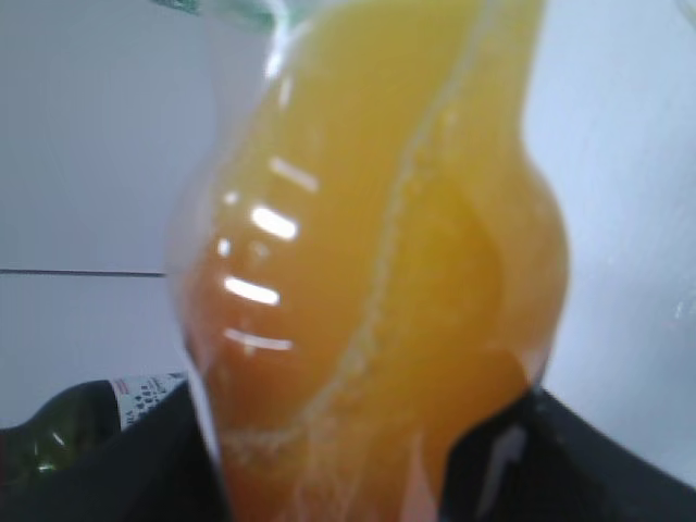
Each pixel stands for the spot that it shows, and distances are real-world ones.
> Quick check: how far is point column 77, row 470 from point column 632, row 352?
around 17.1 centimeters
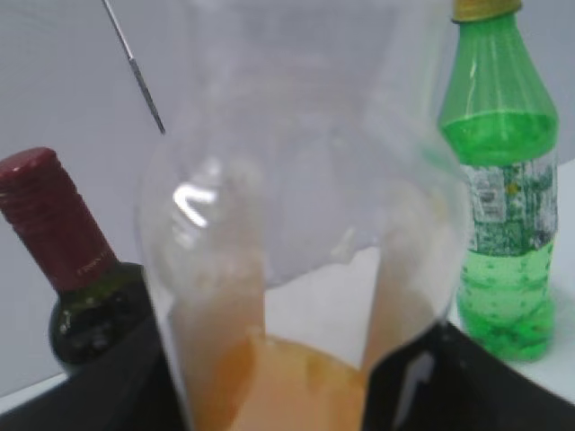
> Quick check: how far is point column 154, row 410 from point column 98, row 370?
around 1.3 centimeters
